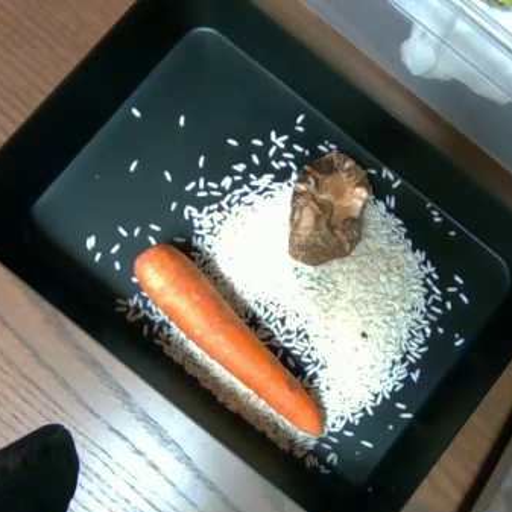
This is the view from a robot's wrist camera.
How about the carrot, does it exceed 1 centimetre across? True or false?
true

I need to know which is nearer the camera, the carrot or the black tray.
carrot

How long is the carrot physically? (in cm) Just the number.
12.8

